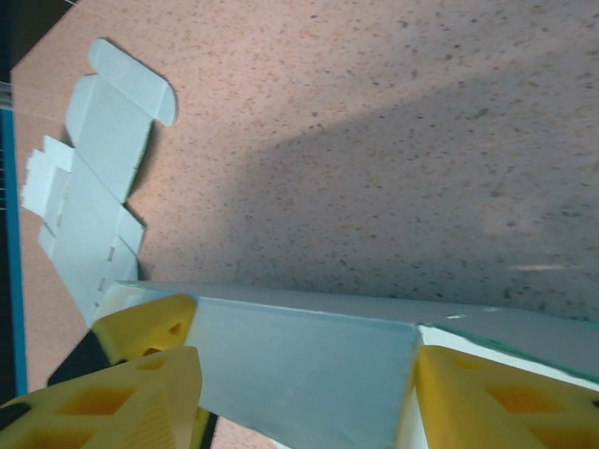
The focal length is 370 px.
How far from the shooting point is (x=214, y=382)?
0.418 feet

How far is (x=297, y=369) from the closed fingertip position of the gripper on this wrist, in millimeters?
20

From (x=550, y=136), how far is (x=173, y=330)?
196mm

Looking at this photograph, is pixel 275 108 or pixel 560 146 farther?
pixel 275 108

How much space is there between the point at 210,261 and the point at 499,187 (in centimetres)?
23.5

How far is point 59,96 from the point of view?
0.51 metres

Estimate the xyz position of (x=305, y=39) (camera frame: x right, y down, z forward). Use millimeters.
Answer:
(3, -136, 263)

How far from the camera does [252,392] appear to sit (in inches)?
4.59

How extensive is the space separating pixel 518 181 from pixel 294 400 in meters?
0.16

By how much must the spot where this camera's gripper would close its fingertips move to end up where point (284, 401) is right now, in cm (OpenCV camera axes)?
(-0.6, 1.7, 1.5)

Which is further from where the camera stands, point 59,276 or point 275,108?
point 59,276

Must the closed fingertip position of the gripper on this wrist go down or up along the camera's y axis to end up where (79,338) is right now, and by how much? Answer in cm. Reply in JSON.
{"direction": "down", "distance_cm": 11.2}

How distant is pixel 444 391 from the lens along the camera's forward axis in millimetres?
75

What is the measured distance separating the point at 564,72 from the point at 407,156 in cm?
8.4

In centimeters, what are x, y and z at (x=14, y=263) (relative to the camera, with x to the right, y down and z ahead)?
(-52.3, 6.4, 66.2)

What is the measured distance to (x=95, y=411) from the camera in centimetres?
7.3

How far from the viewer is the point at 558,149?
0.18 meters

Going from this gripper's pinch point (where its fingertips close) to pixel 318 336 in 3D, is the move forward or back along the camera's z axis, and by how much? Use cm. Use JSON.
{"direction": "forward", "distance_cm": 1.9}

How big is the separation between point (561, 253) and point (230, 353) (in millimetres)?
161

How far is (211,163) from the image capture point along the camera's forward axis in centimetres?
32.3

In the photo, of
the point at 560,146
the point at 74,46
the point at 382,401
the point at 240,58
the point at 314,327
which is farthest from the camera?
the point at 74,46

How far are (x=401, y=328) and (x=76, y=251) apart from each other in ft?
1.64

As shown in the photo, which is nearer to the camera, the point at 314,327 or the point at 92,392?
the point at 92,392

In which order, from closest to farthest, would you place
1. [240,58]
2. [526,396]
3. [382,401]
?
1. [526,396]
2. [382,401]
3. [240,58]

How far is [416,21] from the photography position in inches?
8.49

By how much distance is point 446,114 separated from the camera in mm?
206

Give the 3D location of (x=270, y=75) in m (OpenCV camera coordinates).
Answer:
(-0.023, -0.118, 0.282)
